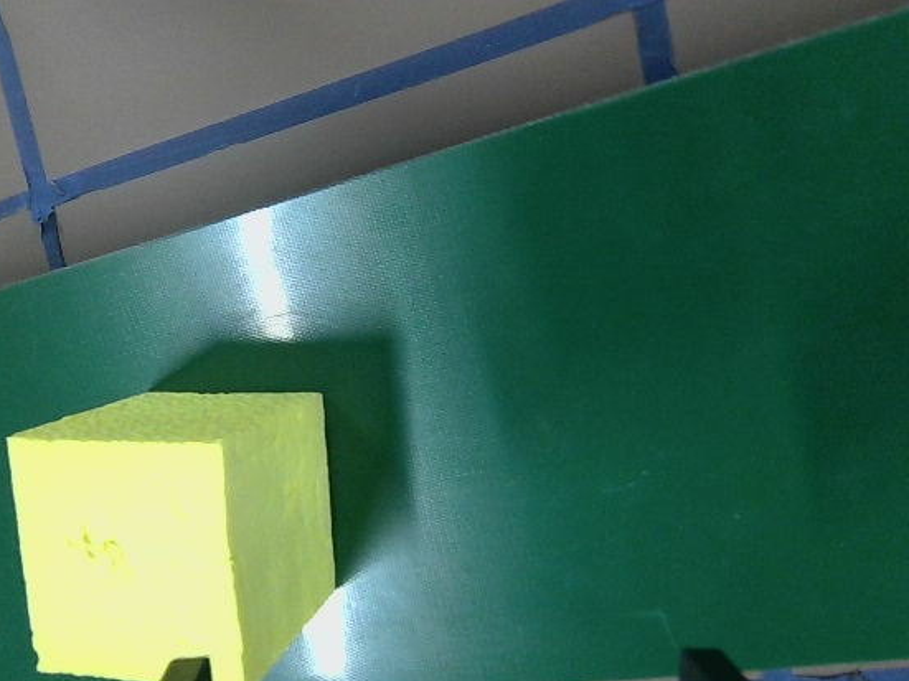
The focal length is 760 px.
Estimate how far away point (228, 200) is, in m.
0.293
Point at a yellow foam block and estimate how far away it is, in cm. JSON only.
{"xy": [174, 510], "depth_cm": 17.1}
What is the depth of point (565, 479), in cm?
20.5
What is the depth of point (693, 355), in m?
0.190
